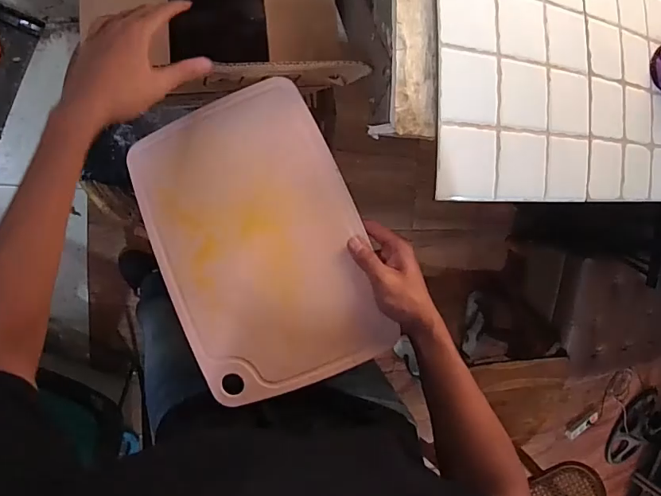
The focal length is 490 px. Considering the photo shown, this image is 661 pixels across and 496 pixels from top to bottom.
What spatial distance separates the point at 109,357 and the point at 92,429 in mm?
416

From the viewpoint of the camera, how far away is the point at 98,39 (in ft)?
1.297

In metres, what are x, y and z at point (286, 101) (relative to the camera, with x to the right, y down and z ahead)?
(-0.051, -0.174, 0.563)

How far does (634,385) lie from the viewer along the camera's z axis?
93.62 inches

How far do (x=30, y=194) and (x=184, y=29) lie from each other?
51.2 cm

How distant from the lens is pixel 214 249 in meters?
0.560

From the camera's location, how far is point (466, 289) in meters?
1.777

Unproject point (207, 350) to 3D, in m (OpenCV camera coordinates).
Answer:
(-0.142, 0.125, 0.564)

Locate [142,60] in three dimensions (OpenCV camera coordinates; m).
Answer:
(-0.168, -0.168, 0.395)

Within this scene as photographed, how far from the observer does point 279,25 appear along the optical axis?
56.7cm

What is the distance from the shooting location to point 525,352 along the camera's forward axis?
1573 millimetres

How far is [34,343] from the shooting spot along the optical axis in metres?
0.343

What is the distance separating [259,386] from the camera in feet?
1.833

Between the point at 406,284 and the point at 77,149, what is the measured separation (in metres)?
0.357

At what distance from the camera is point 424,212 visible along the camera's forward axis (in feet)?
5.094

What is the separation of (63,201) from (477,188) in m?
0.427
